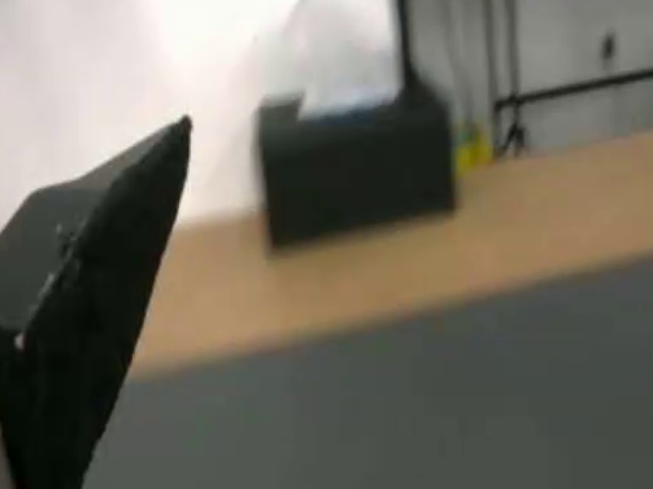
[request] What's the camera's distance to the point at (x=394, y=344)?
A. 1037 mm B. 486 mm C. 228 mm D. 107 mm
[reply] B
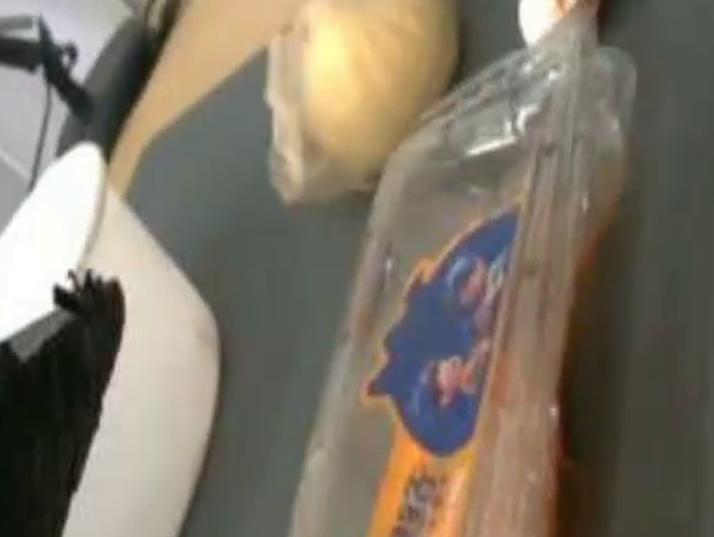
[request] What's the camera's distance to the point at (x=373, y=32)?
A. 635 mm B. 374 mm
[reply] B
